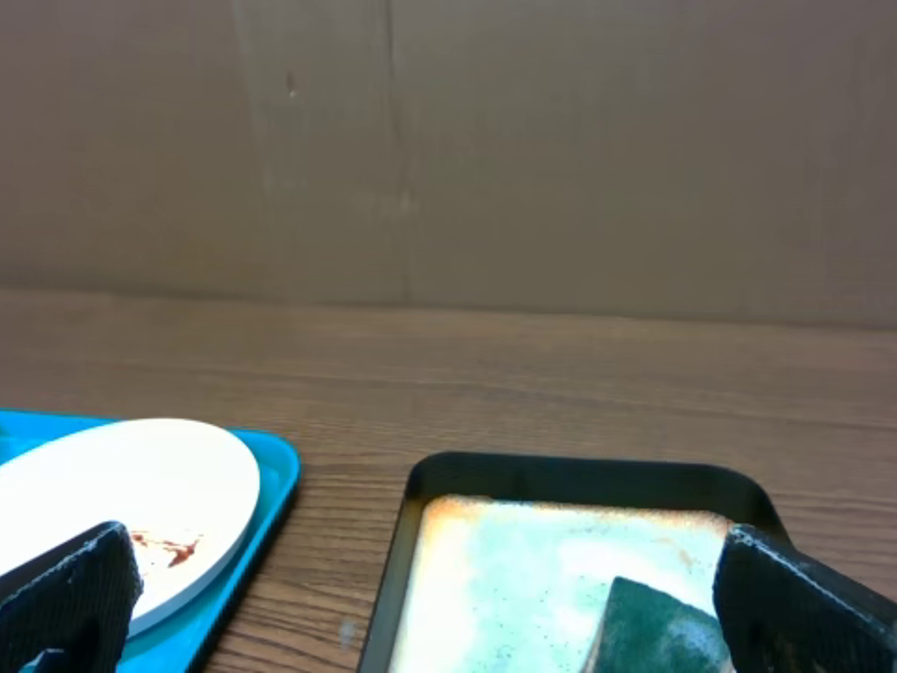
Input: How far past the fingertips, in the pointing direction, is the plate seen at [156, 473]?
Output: 26.4cm.
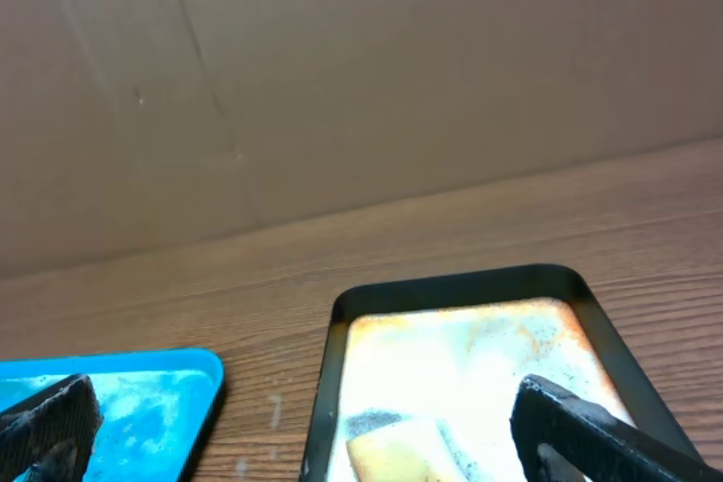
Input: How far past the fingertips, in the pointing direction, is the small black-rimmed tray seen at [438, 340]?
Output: 20.5cm.
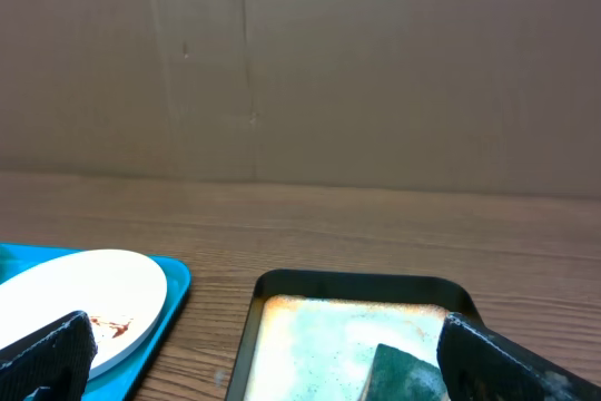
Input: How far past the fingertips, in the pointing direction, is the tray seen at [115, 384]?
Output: 12.9cm.
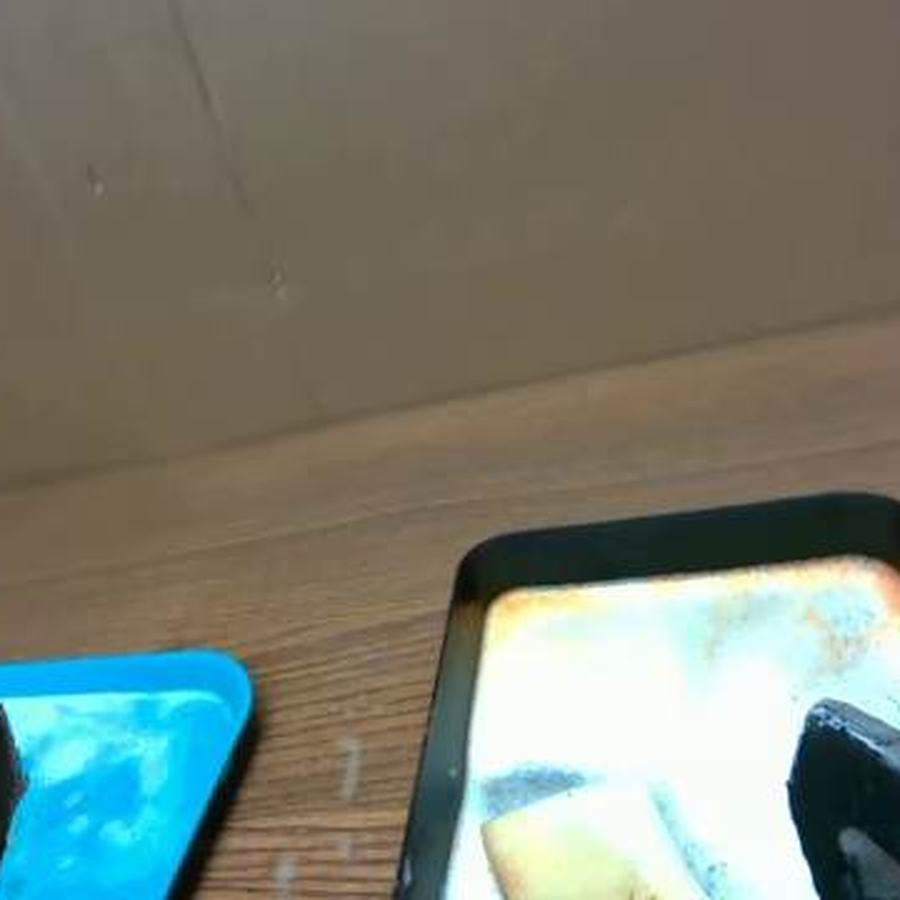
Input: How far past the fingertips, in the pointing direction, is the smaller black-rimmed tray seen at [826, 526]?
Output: 23.0cm.
